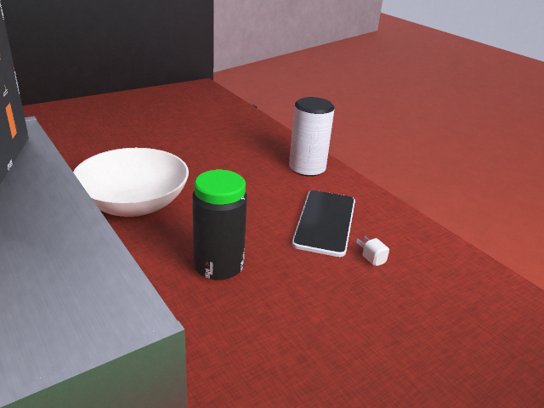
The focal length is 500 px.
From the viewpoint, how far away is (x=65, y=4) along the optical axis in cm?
100.4

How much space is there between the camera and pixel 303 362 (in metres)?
0.531

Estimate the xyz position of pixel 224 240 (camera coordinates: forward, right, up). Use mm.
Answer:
(593, -56, -43)

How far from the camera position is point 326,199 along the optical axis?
797mm

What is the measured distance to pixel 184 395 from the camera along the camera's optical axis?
0.348 m

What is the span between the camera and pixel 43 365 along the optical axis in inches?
11.25

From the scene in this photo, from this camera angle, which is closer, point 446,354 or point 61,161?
point 61,161

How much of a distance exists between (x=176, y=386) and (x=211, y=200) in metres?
0.260

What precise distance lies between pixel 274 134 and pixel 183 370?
723 millimetres

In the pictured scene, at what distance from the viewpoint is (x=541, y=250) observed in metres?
2.150

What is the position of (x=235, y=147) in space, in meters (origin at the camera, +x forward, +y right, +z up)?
(0.949, -0.070, 0.107)

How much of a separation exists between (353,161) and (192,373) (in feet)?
7.596

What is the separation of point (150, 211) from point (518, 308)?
1.631ft

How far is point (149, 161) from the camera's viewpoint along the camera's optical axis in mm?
812

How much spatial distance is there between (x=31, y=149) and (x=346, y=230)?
42.4 cm

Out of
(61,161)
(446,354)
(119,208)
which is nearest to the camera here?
(61,161)

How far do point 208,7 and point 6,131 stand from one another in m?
0.828

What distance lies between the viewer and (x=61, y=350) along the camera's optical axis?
295 mm

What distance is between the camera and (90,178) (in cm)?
76.4

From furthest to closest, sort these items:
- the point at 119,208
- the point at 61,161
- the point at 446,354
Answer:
the point at 119,208, the point at 446,354, the point at 61,161

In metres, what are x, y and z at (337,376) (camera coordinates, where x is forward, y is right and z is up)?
(0.518, 0.068, -0.178)
